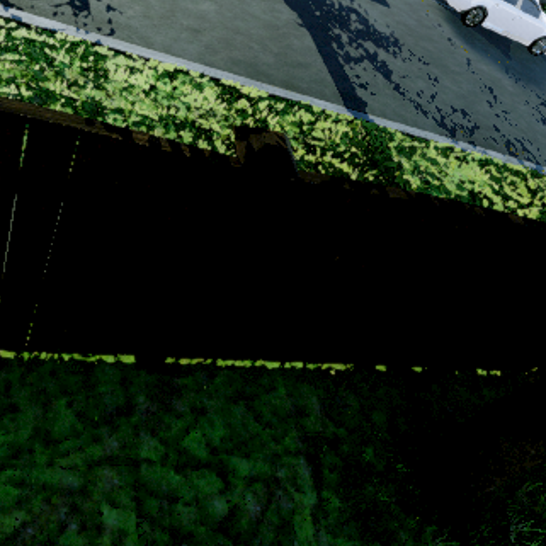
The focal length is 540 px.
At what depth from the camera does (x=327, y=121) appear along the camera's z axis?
28.5 feet

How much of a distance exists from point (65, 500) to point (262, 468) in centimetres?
155

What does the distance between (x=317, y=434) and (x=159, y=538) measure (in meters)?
1.63

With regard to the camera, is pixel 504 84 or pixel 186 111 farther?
pixel 504 84

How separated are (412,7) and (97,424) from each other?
13457mm

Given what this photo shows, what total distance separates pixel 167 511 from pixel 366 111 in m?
7.48

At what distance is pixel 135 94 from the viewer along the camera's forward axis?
698cm

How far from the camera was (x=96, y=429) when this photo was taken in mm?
4337

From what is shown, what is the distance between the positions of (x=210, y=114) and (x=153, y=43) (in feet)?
5.46

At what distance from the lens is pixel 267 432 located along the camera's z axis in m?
4.93

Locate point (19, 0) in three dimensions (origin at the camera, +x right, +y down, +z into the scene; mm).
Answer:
(-3369, -3659, 7141)

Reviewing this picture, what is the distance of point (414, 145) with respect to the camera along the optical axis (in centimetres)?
926

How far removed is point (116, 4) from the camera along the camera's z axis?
8026 millimetres

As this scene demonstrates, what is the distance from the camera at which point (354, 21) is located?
454 inches

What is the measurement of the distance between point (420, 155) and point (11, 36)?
6.45m

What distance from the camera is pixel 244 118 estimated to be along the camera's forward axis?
25.3ft

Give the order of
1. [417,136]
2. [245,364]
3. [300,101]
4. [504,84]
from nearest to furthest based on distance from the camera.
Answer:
[245,364] → [300,101] → [417,136] → [504,84]

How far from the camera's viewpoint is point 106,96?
6.71 metres

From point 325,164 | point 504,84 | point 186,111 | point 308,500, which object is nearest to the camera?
point 308,500

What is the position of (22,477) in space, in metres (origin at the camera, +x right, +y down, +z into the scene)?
(-1.72, 1.39, 3.94)

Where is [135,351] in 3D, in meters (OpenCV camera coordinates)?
(-1.15, 0.64, 4.70)

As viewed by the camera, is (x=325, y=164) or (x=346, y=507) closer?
(x=346, y=507)

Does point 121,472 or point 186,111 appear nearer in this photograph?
point 121,472
